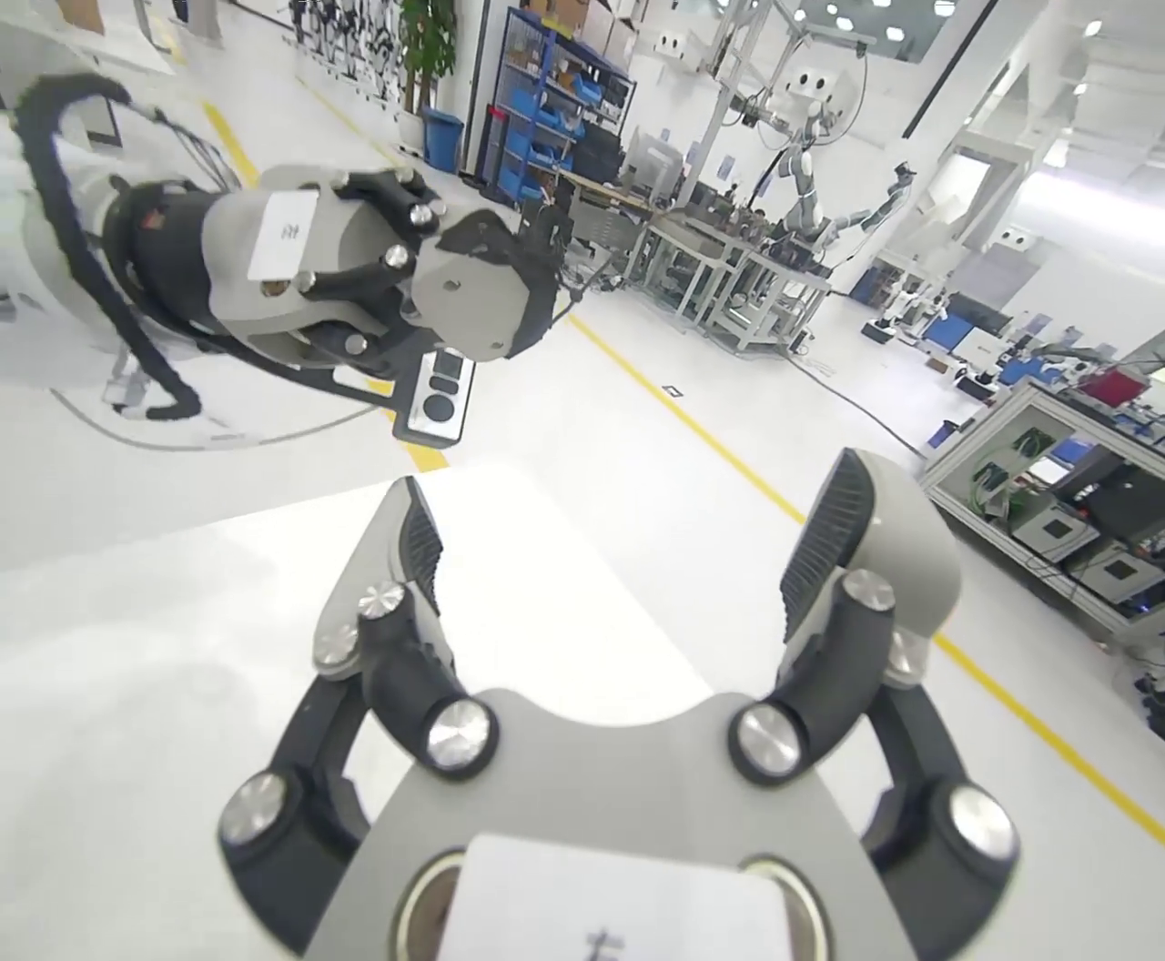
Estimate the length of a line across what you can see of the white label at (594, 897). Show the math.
Real size ≈ 3.5 cm
Edge pixels: (454, 897), (782, 897)
Size in pixels = 782 - 454 = 328 px
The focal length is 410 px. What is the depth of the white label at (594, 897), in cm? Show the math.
Depth = focal length * real size / size in pixels = 410 * 3.5 / 328 = 4.4 cm
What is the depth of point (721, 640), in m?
1.386
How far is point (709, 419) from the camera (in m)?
2.625
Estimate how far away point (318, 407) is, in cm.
145.8
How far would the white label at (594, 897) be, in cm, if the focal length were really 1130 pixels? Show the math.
Depth = focal length * real size / size in pixels = 1130 * 3.5 / 328 = 12.1 cm
